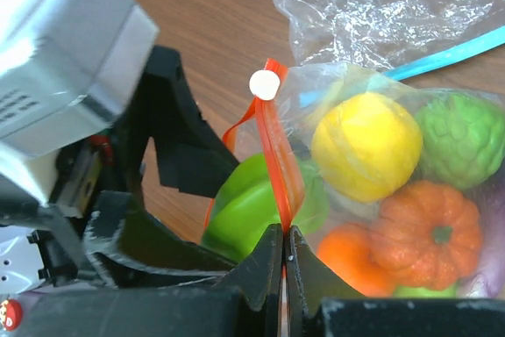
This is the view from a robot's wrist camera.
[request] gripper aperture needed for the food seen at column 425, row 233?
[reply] 7.6 centimeters
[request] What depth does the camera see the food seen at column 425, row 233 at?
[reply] 23.6 centimeters
